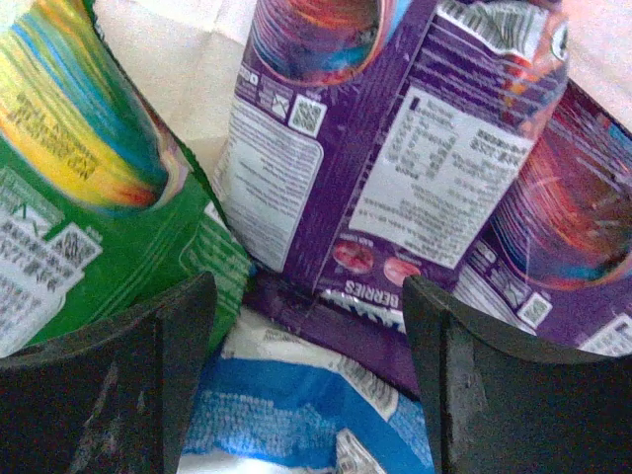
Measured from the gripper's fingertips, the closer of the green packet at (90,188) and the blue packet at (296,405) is the blue packet.
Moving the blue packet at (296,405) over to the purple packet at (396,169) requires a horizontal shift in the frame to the right.
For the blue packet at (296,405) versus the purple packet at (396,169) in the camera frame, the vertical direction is down.
